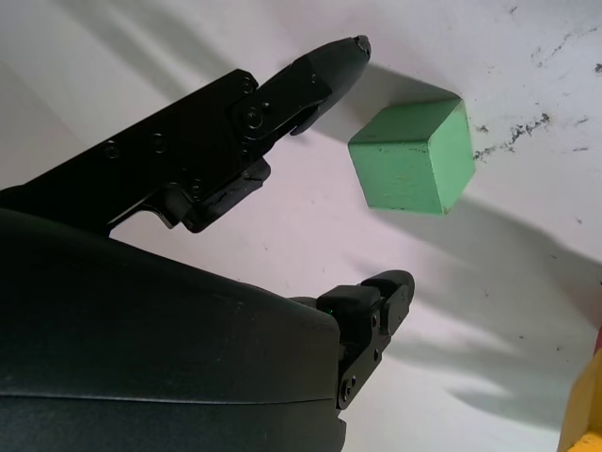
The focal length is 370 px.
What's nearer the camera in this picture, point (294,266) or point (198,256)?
point (294,266)
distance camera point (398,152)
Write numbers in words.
seven inches
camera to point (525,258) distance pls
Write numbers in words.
nine inches
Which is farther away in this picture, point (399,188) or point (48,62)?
point (48,62)
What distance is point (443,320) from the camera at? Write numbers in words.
thirteen inches
